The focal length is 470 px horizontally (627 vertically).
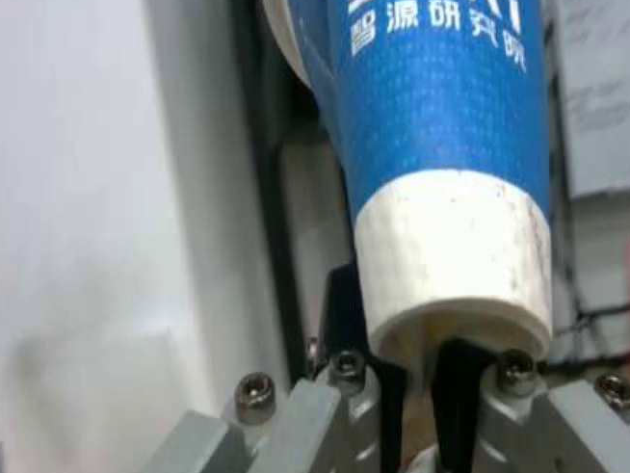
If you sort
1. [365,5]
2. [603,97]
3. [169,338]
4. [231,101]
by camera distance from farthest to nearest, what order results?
[603,97] > [231,101] > [169,338] > [365,5]

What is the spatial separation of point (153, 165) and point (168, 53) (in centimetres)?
13.2

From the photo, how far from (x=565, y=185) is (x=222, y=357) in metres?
1.90

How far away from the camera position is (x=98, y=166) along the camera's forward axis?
2.447 feet

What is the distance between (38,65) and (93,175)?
0.15 meters

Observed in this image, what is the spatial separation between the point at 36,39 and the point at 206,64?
0.25 meters

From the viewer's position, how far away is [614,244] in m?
2.26

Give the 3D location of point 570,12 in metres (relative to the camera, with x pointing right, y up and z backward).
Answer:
(1.157, 0.764, -1.972)

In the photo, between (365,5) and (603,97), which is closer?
(365,5)

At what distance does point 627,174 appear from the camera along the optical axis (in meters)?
1.97

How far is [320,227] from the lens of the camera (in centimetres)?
105.1

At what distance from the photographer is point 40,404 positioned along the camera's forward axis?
855mm

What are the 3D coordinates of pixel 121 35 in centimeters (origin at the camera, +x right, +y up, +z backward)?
(-27.6, 21.9, -70.2)

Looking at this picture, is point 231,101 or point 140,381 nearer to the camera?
point 140,381

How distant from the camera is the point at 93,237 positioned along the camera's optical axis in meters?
0.77

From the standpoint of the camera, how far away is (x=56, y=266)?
80.1 centimetres

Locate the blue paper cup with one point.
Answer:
(436, 88)

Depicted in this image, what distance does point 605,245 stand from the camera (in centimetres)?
227.0
